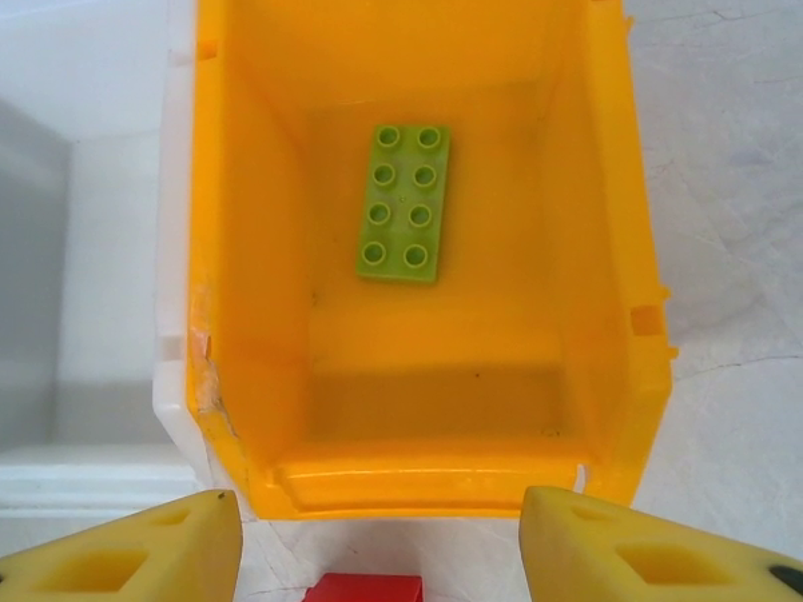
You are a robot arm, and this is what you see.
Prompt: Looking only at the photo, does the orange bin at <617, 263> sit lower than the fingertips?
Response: No.

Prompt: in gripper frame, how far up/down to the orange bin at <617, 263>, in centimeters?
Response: Up: 2.8 cm.

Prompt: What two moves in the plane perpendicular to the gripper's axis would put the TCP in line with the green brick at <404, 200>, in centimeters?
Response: Right: 1.1 cm / up: 2.3 cm.

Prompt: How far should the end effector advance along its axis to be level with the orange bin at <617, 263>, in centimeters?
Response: 5.2 cm.

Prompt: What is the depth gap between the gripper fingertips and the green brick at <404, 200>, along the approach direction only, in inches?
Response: 5.4 in.

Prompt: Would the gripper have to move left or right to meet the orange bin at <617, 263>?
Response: Right.

